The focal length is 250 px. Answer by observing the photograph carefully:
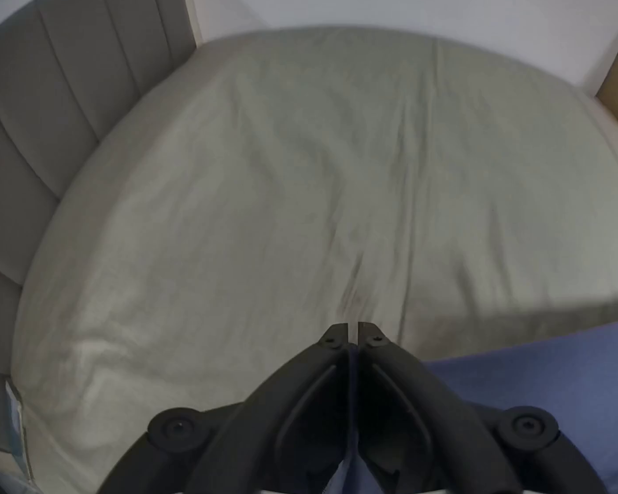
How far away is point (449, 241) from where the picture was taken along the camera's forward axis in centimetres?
19.6

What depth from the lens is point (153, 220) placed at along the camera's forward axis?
24.4 cm

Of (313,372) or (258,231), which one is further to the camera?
(258,231)

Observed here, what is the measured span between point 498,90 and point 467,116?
17.9 cm

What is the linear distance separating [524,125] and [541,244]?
0.799 ft

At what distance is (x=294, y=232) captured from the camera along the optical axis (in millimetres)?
217

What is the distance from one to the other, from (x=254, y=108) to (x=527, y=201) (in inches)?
14.82

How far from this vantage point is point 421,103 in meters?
0.296

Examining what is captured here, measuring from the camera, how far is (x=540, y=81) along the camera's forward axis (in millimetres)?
365

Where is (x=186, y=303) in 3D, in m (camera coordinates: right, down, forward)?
(-0.105, 0.049, 0.198)

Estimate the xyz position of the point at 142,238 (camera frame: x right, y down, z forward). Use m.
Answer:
(-0.179, -0.005, 0.235)

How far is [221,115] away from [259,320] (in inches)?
11.62

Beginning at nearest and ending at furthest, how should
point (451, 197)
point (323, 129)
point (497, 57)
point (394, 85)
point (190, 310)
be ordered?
1. point (190, 310)
2. point (451, 197)
3. point (323, 129)
4. point (394, 85)
5. point (497, 57)

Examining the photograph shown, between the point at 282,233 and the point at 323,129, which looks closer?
the point at 282,233

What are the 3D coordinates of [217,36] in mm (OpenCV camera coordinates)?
(-333, -662, 590)

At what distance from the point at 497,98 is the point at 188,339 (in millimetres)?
561

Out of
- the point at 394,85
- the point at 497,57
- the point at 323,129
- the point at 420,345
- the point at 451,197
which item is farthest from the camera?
the point at 497,57

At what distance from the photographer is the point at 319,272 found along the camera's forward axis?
0.199 metres

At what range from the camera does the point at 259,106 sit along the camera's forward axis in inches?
12.63

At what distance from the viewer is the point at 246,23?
21.81 inches

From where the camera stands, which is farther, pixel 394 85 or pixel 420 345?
pixel 394 85

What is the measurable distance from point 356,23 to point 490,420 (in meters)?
0.835

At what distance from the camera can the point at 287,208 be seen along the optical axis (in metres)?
0.230
